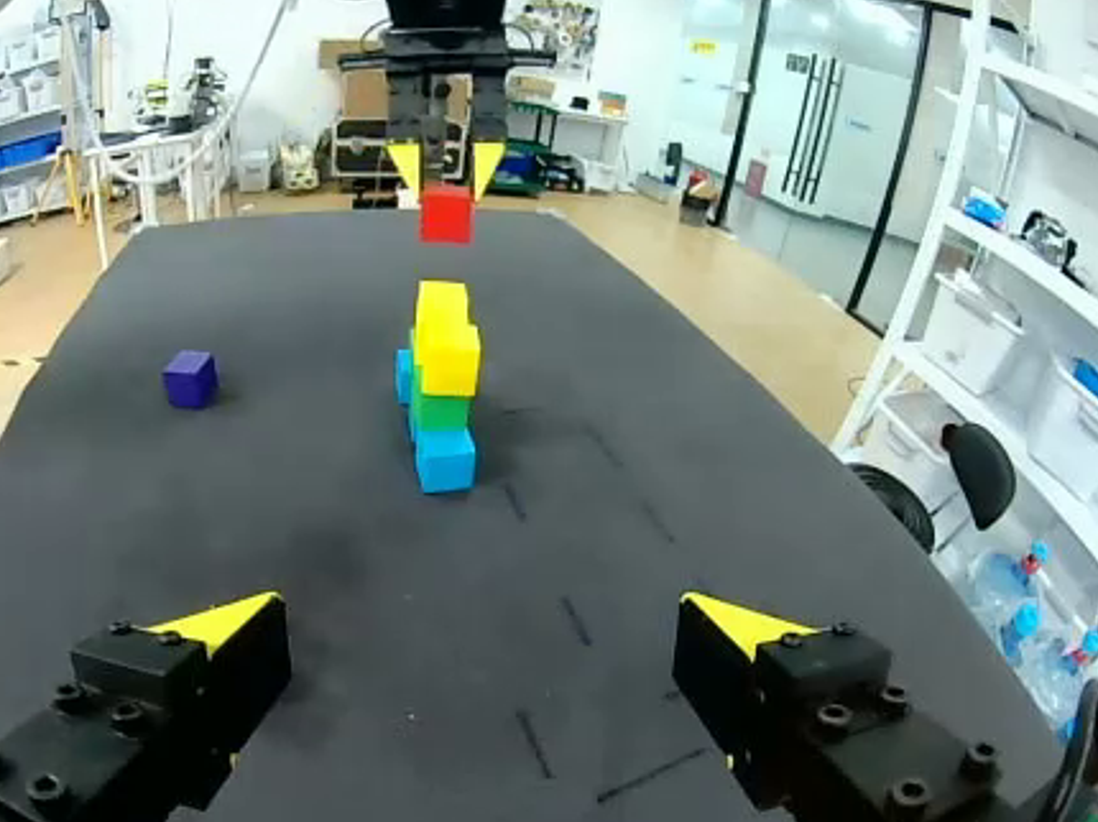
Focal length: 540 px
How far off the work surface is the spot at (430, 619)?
0 mm.
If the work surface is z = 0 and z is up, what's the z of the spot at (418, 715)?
0 mm.
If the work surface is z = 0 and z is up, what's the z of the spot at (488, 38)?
253 mm.
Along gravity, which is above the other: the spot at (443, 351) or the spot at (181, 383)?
The spot at (443, 351).
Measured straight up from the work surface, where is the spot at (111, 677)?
163 mm.
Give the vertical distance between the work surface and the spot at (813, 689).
174 mm.
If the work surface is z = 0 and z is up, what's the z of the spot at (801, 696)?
174 mm.
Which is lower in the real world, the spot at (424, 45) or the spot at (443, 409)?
The spot at (443, 409).
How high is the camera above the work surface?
233 mm.
